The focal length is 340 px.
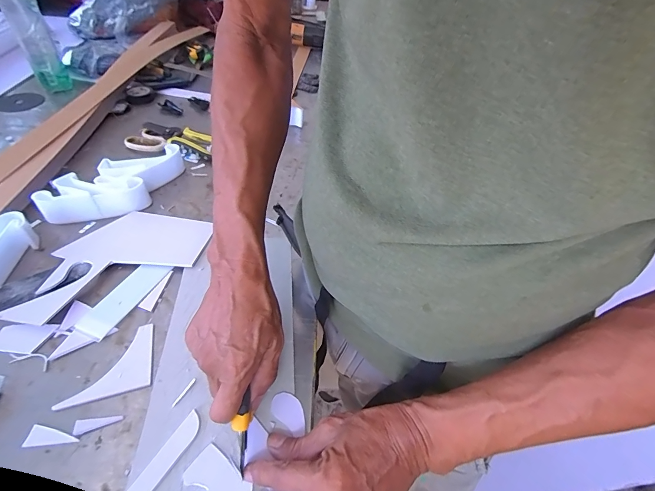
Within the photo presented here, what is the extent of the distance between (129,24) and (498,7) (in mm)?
1234

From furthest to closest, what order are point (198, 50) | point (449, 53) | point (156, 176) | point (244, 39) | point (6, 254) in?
point (198, 50), point (156, 176), point (6, 254), point (244, 39), point (449, 53)

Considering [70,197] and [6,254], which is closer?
[6,254]

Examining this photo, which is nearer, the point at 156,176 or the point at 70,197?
the point at 70,197

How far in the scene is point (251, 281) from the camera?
30.0 cm

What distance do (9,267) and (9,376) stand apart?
15.3 centimetres

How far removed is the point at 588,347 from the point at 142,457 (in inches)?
14.32

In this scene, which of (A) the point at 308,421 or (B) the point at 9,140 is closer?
(A) the point at 308,421

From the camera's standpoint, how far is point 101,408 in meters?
0.321

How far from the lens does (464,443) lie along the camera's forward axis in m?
0.256

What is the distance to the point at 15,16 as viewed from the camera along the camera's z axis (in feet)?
2.353

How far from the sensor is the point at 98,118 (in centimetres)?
66.9

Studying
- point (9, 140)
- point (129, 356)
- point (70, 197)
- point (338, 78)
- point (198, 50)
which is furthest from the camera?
point (198, 50)

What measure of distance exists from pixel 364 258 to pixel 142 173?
0.431m

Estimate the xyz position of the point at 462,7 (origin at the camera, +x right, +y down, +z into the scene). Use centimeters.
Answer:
(5.8, -10.2, 14.6)

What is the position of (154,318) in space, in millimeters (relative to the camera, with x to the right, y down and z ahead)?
(-199, 84, 390)

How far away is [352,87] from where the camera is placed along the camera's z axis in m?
0.252

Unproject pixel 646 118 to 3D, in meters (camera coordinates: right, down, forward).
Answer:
(0.132, -0.053, 0.141)

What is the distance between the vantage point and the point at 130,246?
0.459m

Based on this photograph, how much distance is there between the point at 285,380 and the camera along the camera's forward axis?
1.148ft

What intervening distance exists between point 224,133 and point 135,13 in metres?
1.020

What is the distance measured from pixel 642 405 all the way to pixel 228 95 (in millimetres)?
394

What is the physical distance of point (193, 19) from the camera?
125.3 cm
